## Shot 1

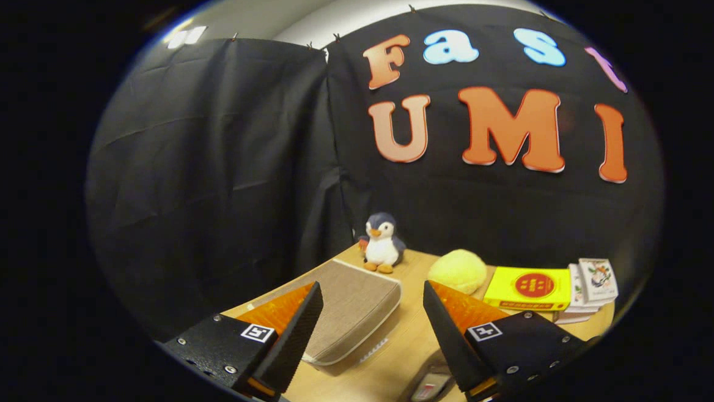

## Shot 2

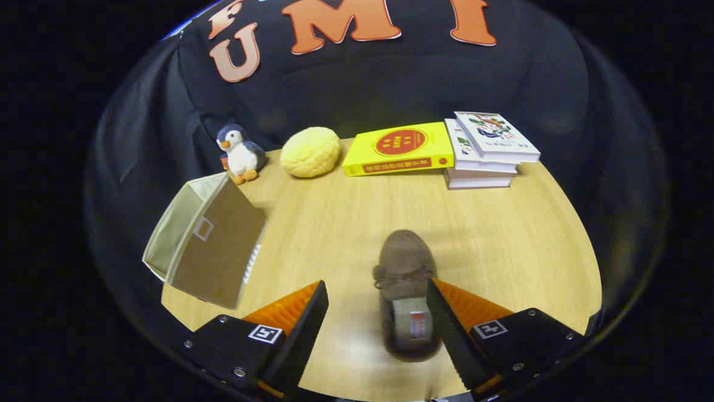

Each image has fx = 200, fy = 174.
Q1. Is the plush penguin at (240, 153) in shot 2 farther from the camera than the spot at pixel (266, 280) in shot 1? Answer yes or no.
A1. No.

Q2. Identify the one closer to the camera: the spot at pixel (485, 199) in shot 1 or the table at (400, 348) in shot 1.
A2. The table at (400, 348) in shot 1.

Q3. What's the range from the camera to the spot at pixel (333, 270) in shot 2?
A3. Around 0.327m.

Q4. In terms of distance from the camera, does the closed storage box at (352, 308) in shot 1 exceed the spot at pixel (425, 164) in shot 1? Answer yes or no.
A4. No.

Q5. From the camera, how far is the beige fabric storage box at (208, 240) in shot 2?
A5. Around 0.270m.

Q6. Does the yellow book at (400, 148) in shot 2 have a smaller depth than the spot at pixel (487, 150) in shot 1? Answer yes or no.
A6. Yes.

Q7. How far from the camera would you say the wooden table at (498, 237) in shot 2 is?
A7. Around 0.279m.

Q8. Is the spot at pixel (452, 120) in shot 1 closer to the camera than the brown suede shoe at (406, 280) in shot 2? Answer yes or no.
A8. No.

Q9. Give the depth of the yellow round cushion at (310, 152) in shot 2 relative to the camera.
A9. Around 0.467m.

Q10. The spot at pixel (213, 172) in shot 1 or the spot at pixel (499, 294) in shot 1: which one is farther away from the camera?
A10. The spot at pixel (213, 172) in shot 1.

